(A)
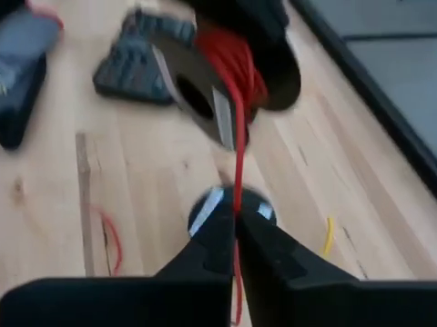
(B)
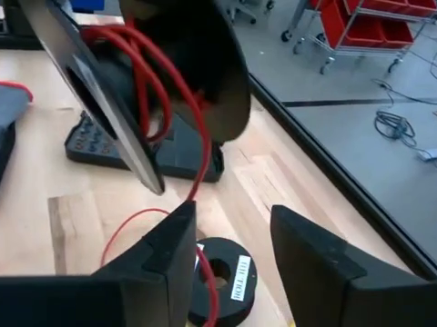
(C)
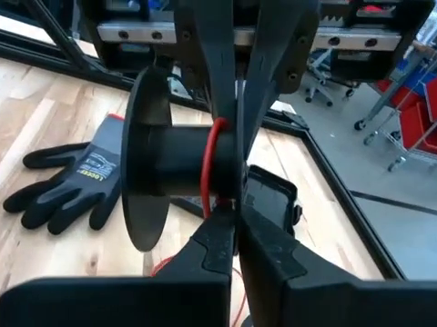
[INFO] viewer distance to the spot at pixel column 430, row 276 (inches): 70.6
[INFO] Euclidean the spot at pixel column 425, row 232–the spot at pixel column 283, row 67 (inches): 100.1
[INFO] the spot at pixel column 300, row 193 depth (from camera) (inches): 21.1
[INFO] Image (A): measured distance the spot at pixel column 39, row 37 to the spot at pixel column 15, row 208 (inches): 8.3
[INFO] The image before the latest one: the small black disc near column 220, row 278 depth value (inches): 9.8
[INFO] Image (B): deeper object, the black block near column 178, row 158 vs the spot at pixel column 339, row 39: spot at pixel column 339, row 39
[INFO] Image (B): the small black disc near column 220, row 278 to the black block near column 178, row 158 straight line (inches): 6.7
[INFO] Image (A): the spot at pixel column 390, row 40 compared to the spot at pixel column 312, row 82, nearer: spot at pixel column 312, row 82
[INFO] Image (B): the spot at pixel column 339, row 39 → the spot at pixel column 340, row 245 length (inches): 122.3
